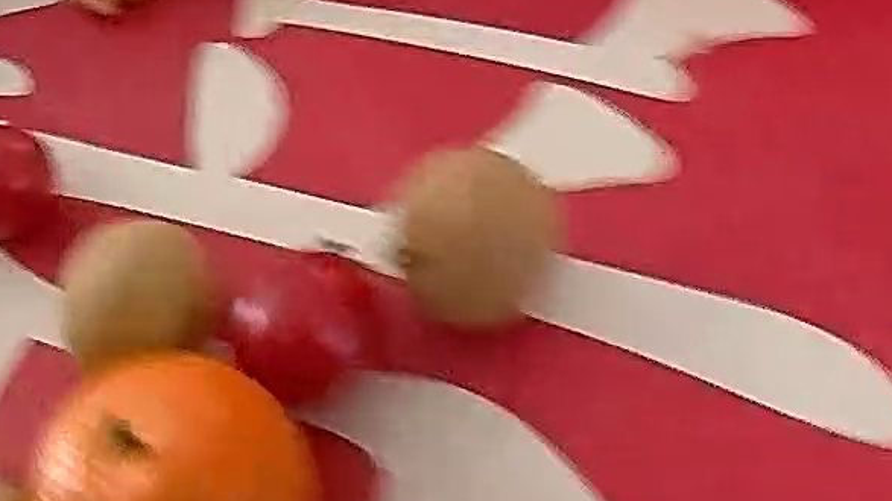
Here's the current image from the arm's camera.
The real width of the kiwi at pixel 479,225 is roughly 2.3 cm.
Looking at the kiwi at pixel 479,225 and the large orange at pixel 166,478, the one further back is the kiwi.
